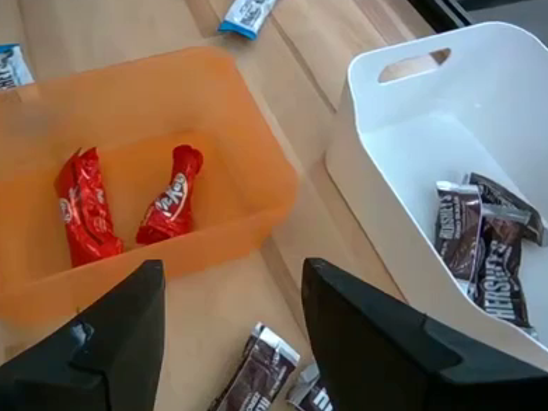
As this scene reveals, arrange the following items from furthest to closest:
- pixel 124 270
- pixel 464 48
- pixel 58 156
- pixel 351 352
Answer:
pixel 464 48, pixel 58 156, pixel 124 270, pixel 351 352

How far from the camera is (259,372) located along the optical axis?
247mm

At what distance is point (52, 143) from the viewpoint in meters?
0.284

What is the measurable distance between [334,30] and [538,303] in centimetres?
26.7

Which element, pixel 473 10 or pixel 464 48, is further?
pixel 473 10

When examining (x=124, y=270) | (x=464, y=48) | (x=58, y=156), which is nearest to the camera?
(x=124, y=270)

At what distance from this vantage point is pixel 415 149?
14.08 inches

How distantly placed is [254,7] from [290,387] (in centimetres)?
31.0

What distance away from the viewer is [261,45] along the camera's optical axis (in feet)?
1.289

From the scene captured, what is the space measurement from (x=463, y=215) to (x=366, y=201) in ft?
0.203

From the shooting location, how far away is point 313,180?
0.331m

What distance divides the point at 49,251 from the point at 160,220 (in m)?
0.075

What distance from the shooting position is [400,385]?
71 mm

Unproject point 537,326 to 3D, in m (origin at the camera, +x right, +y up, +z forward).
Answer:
(0.156, -0.073, 0.299)

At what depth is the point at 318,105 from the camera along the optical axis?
368 mm

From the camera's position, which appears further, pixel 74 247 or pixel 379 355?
pixel 74 247

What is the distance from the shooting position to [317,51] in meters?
0.401

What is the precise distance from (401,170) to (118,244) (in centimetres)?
20.7

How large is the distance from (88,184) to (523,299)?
27.2 centimetres

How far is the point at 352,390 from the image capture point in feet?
0.281

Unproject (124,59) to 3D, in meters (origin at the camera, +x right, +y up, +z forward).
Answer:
(-0.123, 0.120, 0.360)

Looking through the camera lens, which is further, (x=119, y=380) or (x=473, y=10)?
(x=473, y=10)

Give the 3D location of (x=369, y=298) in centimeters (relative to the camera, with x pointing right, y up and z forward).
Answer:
(1.7, -1.7, 8.8)
